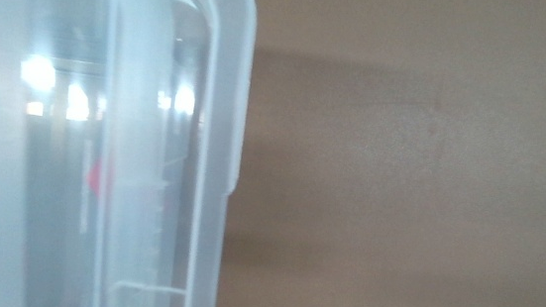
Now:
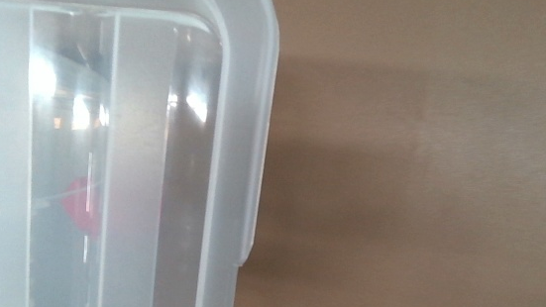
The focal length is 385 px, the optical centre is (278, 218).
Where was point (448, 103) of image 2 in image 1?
[459, 96]
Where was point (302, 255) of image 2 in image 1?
[332, 227]
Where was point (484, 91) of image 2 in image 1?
[486, 88]
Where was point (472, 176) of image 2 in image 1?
[475, 157]
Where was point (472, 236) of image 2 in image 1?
[473, 205]
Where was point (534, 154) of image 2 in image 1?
[521, 140]
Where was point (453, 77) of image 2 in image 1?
[463, 75]
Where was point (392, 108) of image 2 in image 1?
[414, 98]
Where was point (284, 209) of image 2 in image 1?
[317, 186]
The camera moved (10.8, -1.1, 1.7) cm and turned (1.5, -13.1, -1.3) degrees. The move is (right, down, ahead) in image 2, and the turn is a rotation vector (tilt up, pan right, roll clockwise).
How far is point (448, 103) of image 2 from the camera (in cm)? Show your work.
Match in image 1: (459, 96)
Lens distortion: small
With the camera's turn undone = (459, 96) rotated by (-1.5, 13.1, 1.3) degrees = (583, 95)
Parallax in x = 583 - 448 = 135 px
Pixels from centre = 583 - 278 = 305 px
Depth = (focal length × move right - pixels from centre × move ahead) / parallax = (385 × 10.8 - 305 × 1.7) / 135 = (4158 - 518.5) / 135 = 3639.5 / 135 = 27.0 cm
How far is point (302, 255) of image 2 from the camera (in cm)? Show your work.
Match in image 1: (332, 227)
Lens distortion: small
With the camera's turn undone = (332, 227) rotated by (-1.5, 13.1, 1.3) degrees = (426, 240)
Parallax in x = 426 - 302 = 124 px
Pixels from centre = 426 - 278 = 148 px
Depth = (focal length × move right - pixels from centre × move ahead) / parallax = (385 × 10.8 - 148 × 1.7) / 124 = (4158 - 251.6) / 124 = 3906.4 / 124 = 31.5 cm
